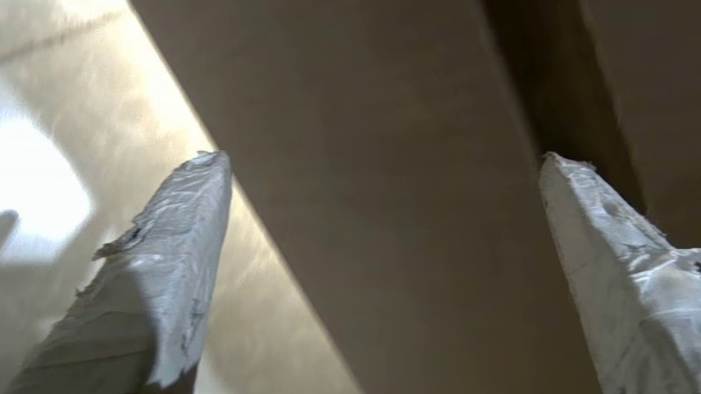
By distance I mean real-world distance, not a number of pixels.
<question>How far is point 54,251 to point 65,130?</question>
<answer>10.6 centimeters</answer>
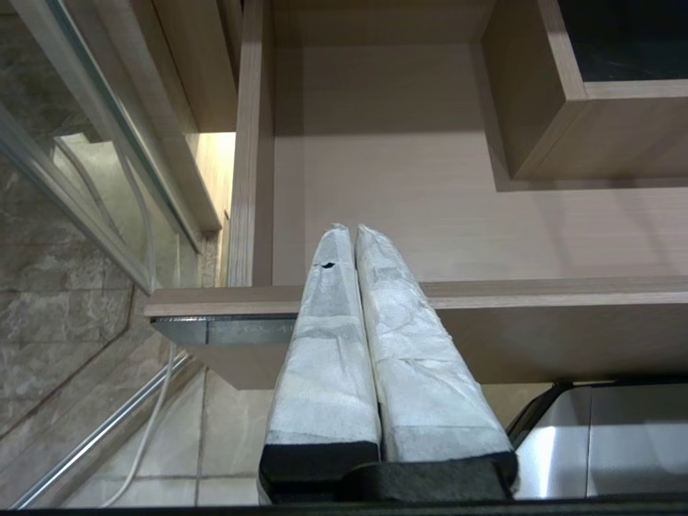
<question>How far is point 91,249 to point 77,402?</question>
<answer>21.2 centimeters</answer>
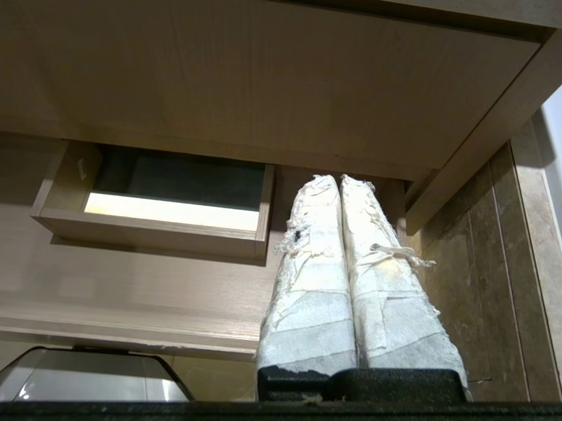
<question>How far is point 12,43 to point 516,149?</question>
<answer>68.5 centimeters</answer>
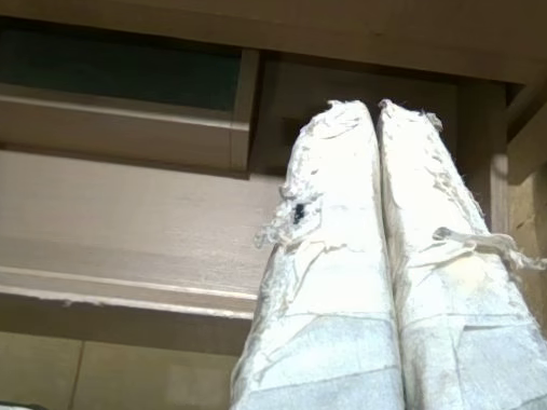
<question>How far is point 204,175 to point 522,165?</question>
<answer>37.1 centimeters</answer>
